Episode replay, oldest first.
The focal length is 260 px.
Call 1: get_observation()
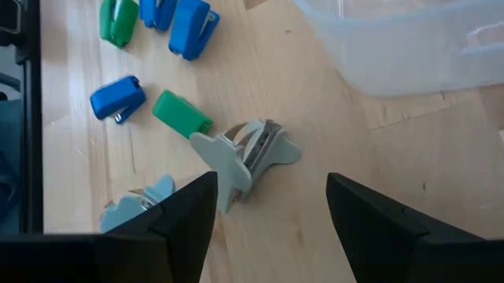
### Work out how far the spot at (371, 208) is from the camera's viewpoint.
The spot at (371, 208) sits about 7.3cm away.

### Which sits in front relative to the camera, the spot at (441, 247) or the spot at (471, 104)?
That's the spot at (441, 247).

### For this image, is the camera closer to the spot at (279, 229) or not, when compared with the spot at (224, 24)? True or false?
true

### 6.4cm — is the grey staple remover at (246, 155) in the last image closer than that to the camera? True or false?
false

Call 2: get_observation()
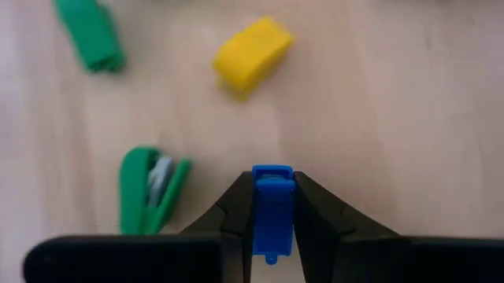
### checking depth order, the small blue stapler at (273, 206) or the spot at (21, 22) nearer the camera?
Pretty sure it's the small blue stapler at (273, 206).

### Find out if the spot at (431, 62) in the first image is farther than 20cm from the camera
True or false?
false

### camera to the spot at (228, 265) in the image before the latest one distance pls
Around 15.0cm.

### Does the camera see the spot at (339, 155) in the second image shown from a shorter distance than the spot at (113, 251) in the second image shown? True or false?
false

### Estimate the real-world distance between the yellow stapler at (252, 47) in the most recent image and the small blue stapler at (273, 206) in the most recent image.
About 6.6cm.

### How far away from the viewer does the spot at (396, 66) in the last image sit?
The depth is 12.7cm.

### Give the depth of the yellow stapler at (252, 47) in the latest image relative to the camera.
The depth is 10.8cm.

